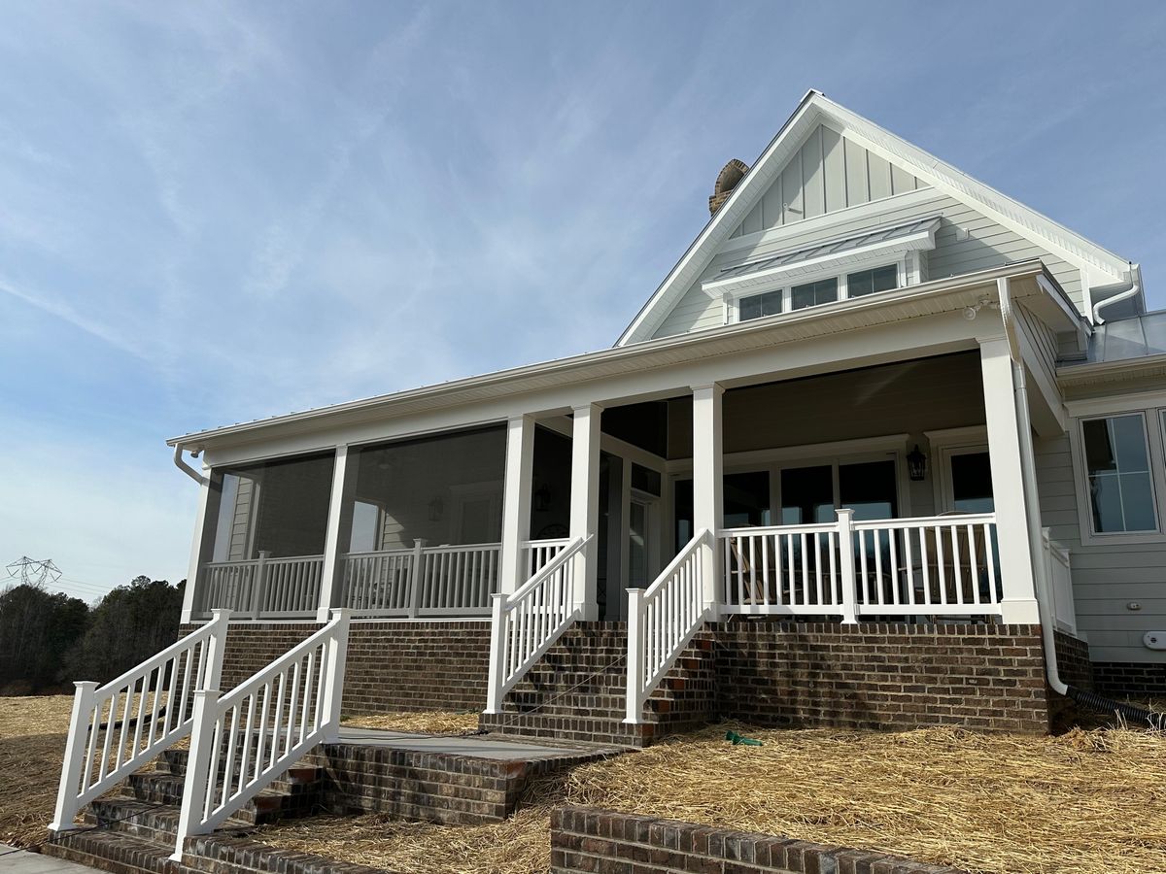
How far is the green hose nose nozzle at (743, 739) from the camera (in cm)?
609.0
